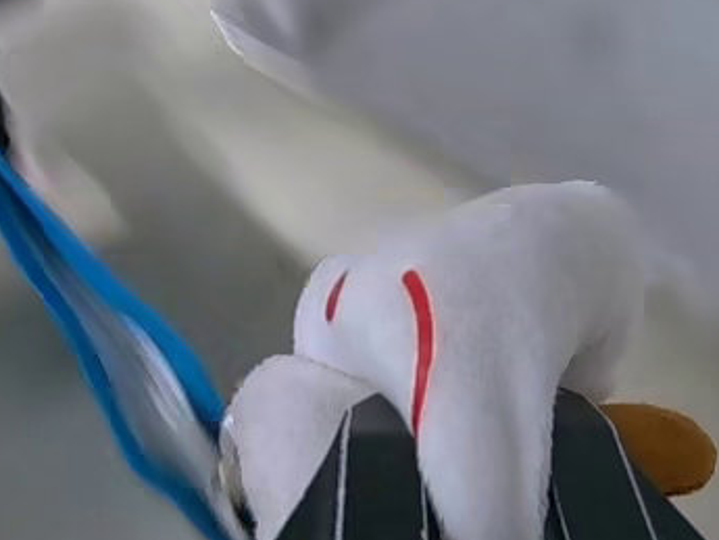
What's the distance from my viewpoint to pixel (324,340)? Round it.
=> 0.10 m
What's the distance from my viewpoint to pixel (597,334)? Round it.
=> 0.09 m
What's the distance from my viewpoint to pixel (682,455)? Round it.
=> 0.09 m
